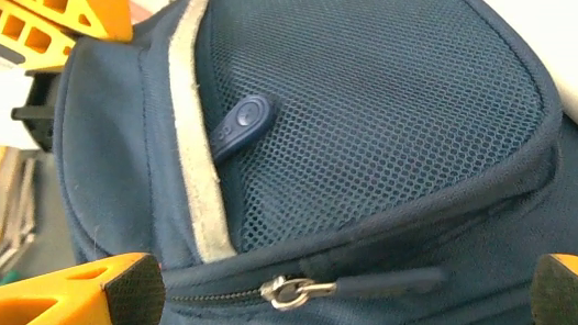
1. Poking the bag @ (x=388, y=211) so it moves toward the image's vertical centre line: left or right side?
right
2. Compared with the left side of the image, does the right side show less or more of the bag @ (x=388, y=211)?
more
